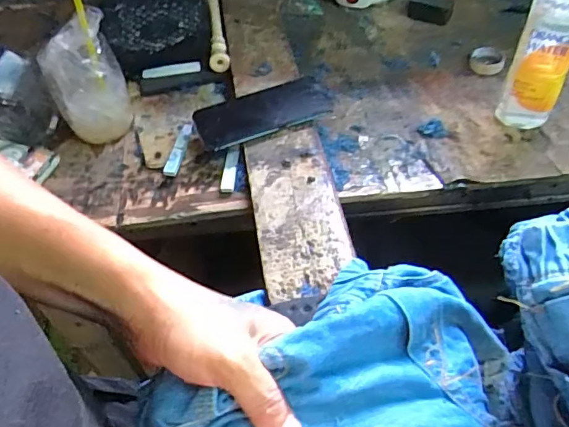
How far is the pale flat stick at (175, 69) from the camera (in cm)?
73.2
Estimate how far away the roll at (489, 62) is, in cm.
71.2
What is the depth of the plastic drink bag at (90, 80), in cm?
60.9
